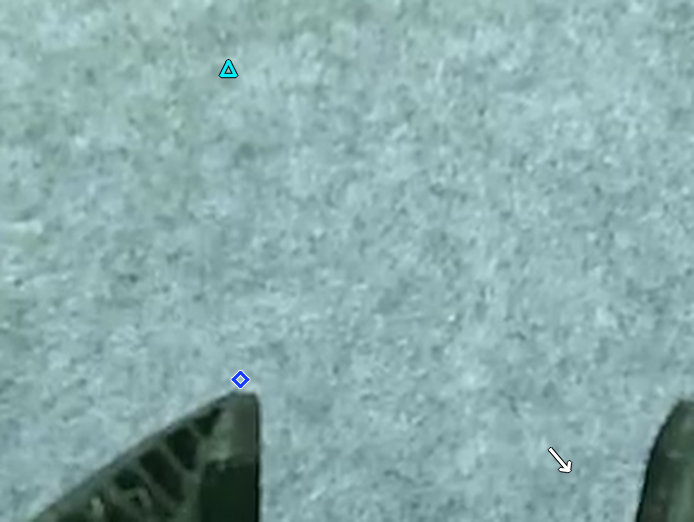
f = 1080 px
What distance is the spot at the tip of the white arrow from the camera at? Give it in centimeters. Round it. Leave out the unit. 15
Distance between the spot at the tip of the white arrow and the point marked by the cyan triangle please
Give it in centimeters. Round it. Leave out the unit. 7
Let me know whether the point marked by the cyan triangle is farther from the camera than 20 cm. no
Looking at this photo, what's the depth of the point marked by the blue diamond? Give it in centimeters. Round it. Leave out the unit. 15
